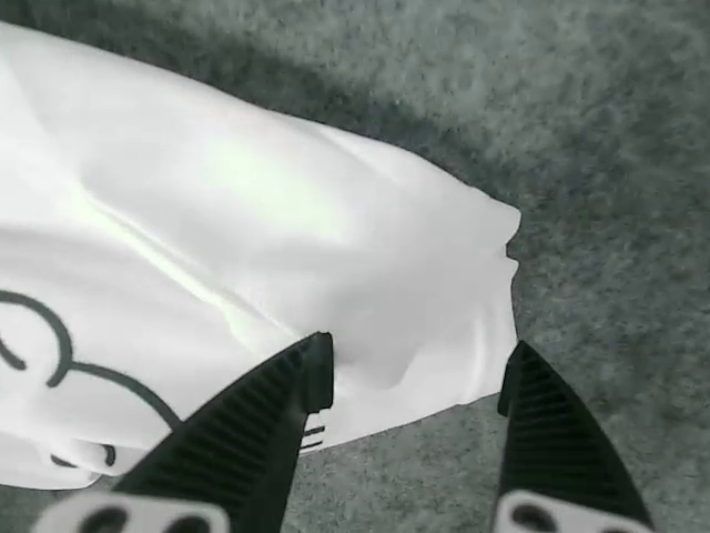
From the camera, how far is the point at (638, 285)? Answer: Along the camera's viewing axis, the point at (638, 285) is 17.2 cm out.
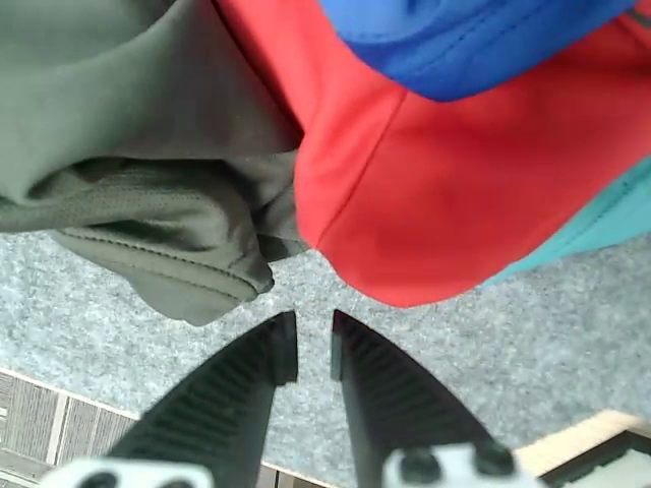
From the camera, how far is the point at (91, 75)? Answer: Along the camera's viewing axis, the point at (91, 75) is 9.5 cm out.
